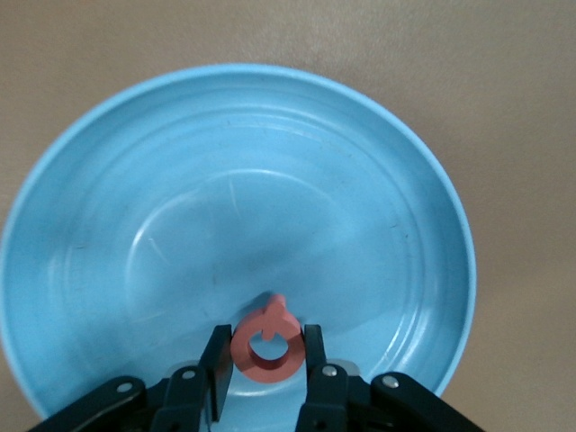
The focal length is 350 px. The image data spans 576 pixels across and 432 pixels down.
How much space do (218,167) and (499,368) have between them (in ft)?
0.61

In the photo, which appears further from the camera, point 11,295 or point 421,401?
point 11,295

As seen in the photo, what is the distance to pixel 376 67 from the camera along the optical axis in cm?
15.2

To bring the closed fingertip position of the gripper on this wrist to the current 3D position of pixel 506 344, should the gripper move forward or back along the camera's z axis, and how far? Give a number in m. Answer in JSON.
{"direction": "forward", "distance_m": 0.025}

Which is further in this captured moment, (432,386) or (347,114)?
(432,386)

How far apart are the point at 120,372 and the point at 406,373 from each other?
139 mm

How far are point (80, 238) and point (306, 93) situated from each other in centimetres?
11.4

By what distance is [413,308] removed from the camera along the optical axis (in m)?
0.17

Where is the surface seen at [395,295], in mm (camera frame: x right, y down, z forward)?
(51, 38, 169)

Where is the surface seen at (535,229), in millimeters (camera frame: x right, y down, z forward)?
(125, 6, 176)

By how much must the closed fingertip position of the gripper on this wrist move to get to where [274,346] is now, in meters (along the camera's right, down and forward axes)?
(0.004, 0.002, 0.002)

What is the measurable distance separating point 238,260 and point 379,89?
0.328 ft

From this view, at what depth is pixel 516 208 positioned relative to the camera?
6.78 inches

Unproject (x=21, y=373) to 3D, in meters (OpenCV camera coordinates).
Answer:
(-0.110, 0.064, 0.142)

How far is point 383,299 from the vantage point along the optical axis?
0.557ft

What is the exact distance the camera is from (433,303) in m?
0.16

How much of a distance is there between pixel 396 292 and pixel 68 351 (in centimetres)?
15.3

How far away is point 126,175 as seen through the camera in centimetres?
14.6

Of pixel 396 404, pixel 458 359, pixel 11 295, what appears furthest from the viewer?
pixel 458 359

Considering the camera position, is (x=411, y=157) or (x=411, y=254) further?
(x=411, y=254)

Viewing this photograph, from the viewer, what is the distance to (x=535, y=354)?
19.2 centimetres

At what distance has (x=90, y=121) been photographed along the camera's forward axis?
0.12 meters

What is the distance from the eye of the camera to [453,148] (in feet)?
0.54

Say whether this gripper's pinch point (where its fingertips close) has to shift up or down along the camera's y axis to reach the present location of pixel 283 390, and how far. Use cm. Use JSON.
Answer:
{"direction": "down", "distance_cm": 2.9}

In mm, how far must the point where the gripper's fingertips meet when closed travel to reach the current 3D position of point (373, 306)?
55

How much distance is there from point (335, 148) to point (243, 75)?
0.05m

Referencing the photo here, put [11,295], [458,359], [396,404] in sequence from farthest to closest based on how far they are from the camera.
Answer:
[458,359] > [11,295] > [396,404]
